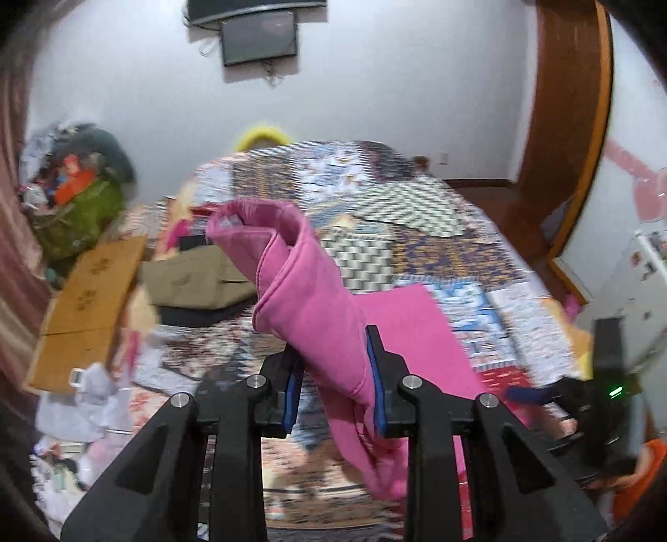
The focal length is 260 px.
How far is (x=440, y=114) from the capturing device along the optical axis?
1.423m

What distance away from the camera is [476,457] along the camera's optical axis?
2.02 inches

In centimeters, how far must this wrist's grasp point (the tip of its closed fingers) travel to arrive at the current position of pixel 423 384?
6.3

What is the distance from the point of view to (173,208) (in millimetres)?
675

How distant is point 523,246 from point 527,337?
135.7cm

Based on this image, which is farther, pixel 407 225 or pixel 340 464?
pixel 407 225

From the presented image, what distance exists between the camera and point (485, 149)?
167.6cm

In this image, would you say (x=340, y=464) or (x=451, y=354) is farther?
(x=451, y=354)

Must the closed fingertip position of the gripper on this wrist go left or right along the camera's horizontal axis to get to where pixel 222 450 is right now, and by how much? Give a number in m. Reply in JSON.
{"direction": "left", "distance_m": 0.028}

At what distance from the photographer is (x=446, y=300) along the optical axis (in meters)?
0.402

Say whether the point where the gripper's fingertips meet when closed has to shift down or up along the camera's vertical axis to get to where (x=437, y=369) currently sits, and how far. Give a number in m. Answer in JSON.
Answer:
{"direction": "down", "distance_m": 0.071}

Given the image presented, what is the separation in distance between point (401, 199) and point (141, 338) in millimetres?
620

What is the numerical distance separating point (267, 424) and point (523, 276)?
1.708 ft

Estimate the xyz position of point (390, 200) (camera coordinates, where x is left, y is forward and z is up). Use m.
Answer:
(-0.133, 0.582, 0.162)

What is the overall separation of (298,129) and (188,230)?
1.070 meters

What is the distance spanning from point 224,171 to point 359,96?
41.50 inches

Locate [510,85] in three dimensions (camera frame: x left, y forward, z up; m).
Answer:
(-1.400, 1.276, 1.459)

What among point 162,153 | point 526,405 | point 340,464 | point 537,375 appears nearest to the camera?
point 340,464

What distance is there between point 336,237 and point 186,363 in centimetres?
31.6

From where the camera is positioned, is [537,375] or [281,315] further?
[537,375]

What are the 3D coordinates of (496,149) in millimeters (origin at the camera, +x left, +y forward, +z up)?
(-1373, 1694, 1012)

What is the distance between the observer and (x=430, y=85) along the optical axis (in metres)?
1.269

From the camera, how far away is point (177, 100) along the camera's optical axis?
998mm

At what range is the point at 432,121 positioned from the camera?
145.2cm

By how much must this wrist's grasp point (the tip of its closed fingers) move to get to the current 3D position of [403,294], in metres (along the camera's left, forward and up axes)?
(-0.094, 0.211, 0.000)

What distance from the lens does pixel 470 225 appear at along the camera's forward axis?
52.5cm

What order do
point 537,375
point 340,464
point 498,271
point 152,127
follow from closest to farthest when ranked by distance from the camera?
1. point 340,464
2. point 537,375
3. point 498,271
4. point 152,127
